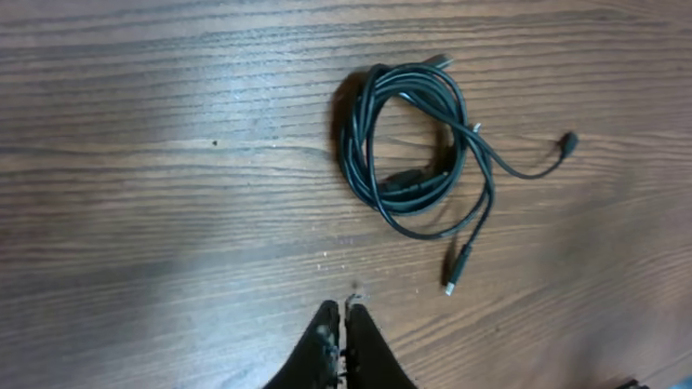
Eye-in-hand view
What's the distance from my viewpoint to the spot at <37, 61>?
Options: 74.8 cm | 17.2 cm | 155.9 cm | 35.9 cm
17.2 cm
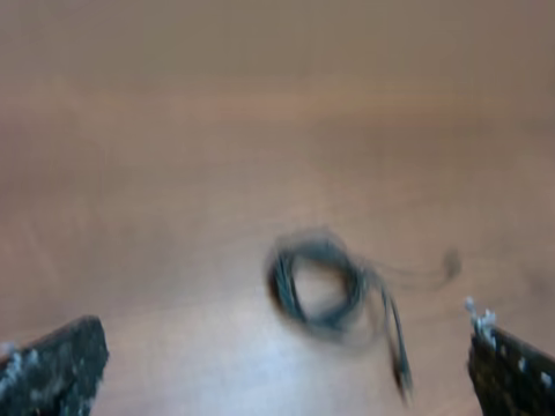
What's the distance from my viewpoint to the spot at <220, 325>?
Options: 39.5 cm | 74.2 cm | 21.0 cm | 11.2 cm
39.5 cm
